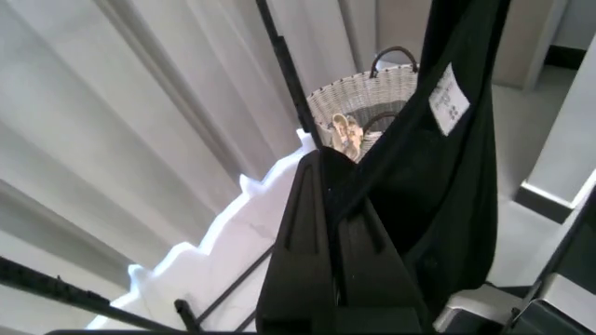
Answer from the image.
Let me check the distance from the point at (534, 84) to the point at (373, 88). (in meters)
0.81 metres
So how far away from us is the point at (254, 46) in this picture, in meters?
1.13 metres
Report the point-to-point distance between the point at (170, 277) and the point at (254, 46). (in meters)
0.99 metres
How far does the point at (227, 33) lie from the point of view of this shot, in meters?
1.04 metres
